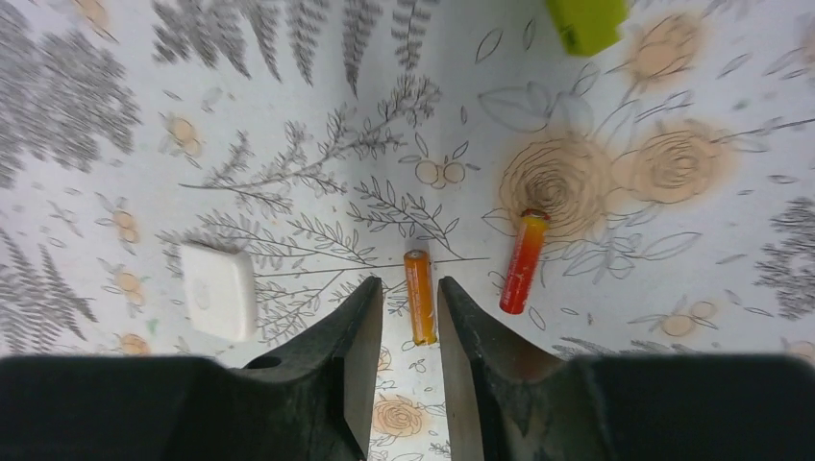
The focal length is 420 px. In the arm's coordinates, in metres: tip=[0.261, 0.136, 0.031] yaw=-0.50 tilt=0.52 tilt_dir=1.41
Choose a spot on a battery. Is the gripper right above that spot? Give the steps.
Battery: pixel (417, 258)
Going straight down, the gripper lands at: (420, 258)
Gap right in the image ≈ -0.001 m
Gap up in the image ≈ 0.000 m
Image right, in the arm's axes = (cos(yaw), sin(yaw)) = (cos(-0.50), sin(-0.50)) = (0.878, -0.479)
Image up, in the arm's axes = (-sin(yaw), cos(yaw)) = (0.479, 0.878)
Move = gap right × image right + gap up × image up = -0.001 × (0.878, -0.479) + 0.000 × (0.479, 0.878) = (-0.001, 0.000) m
Goal = tip + move = (0.261, 0.136) + (-0.001, 0.000) = (0.260, 0.136) m
Length of the move = √((-0.001)² + 0.000²) = 0.001 m
Lined up (within 0.02 m)? 0.001 < 0.02, so yes
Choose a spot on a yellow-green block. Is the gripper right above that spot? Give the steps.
Yellow-green block: pixel (586, 19)
Going straight down, the gripper lands at: (420, 258)
Gap right in the image ≈ 0.048 m
Gap up in the image ≈ 0.085 m
Image right, in the arm's axes = (cos(yaw), sin(yaw)) = (cos(-0.50), sin(-0.50)) = (0.878, -0.479)
Image up, in the arm's axes = (-sin(yaw), cos(yaw)) = (0.479, 0.878)
Move = gap right × image right + gap up × image up = 0.048 × (0.878, -0.479) + 0.085 × (0.479, 0.878) = (0.083, 0.052) m
Goal = tip + move = (0.261, 0.136) + (0.083, 0.052) = (0.344, 0.188) m
Length of the move = √(0.083² + 0.052²) = 0.098 m
Lined up (within 0.02 m)? 0.098 ≥ 0.02, so no
